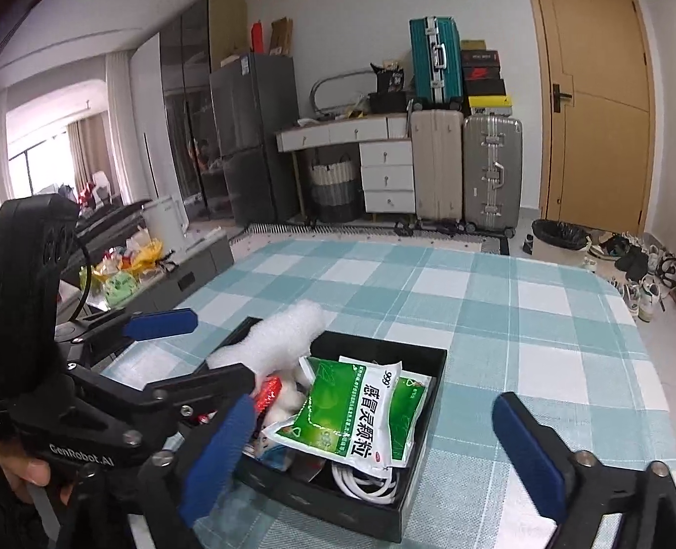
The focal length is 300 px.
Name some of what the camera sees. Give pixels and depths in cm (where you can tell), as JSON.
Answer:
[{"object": "coiled white cable", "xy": [365, 485]}, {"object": "green medicine sachet", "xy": [355, 415], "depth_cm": 15.2}]

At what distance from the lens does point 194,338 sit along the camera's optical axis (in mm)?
378

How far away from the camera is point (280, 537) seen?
0.480 feet

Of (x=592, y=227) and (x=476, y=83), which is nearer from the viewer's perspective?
(x=476, y=83)

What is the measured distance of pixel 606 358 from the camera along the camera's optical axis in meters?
0.226

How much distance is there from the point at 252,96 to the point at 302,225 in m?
1.117

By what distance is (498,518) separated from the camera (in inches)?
5.15

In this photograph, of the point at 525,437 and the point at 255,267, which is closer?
the point at 525,437

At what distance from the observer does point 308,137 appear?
1.958m

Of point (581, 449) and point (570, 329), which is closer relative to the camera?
point (581, 449)

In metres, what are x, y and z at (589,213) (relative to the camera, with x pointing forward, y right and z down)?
(1.640, 1.810, -0.532)

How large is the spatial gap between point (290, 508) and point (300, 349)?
12.0cm

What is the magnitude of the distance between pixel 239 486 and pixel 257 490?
1.7 centimetres

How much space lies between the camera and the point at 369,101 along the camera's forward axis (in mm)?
1722

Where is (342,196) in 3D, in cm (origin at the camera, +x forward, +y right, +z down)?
(208.7, 2.5, -54.7)

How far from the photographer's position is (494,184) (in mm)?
1518

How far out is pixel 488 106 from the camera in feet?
4.671

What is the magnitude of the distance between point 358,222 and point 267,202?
0.762 metres
